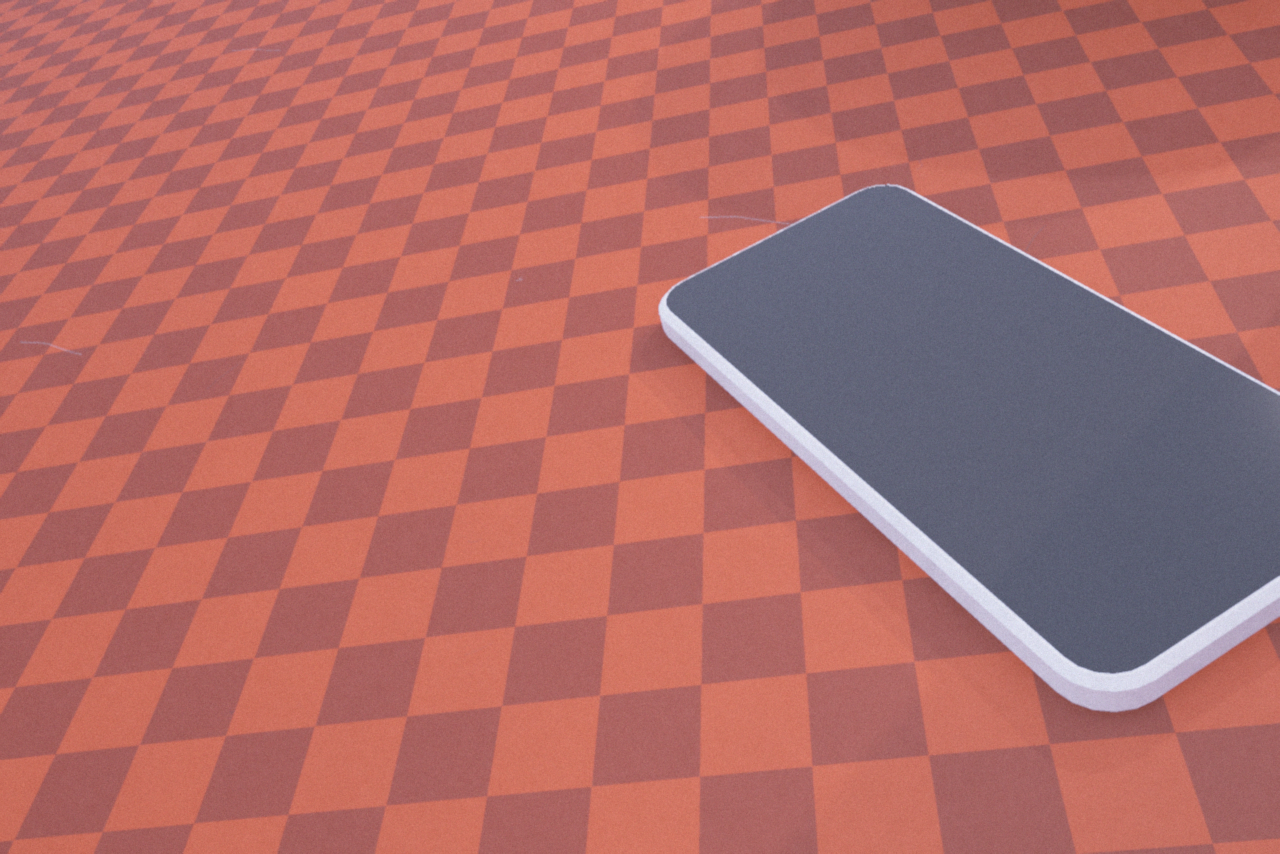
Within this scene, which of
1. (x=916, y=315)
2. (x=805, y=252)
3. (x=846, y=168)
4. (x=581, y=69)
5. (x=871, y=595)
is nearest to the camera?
(x=871, y=595)

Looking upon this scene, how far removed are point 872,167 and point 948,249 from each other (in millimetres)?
58

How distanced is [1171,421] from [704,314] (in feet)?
0.334

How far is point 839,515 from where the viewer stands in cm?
22.6

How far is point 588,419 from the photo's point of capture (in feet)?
0.874

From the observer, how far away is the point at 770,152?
1.106 ft

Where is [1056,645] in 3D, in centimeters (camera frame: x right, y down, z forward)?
(6.4, 3.3, 18.4)

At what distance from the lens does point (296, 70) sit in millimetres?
478

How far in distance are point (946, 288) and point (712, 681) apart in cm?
10.5

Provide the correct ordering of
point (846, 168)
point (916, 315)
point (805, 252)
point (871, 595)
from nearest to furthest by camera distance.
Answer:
point (871, 595) → point (916, 315) → point (805, 252) → point (846, 168)

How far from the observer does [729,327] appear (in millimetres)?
266

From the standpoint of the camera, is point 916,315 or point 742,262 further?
point 742,262

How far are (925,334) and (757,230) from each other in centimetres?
7.4

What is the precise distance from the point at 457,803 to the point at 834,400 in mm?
104

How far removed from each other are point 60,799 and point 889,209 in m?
0.214

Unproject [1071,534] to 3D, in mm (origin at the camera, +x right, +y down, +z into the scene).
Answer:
(71, 18, 199)

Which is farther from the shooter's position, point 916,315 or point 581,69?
point 581,69

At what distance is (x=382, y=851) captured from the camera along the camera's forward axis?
7.67 inches

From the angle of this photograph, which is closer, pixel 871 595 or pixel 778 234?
pixel 871 595

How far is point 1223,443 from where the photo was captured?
0.206 metres

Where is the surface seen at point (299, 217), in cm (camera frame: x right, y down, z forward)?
(-10.7, -6.6, 37.8)

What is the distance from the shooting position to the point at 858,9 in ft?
1.294

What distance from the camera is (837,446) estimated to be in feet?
0.750
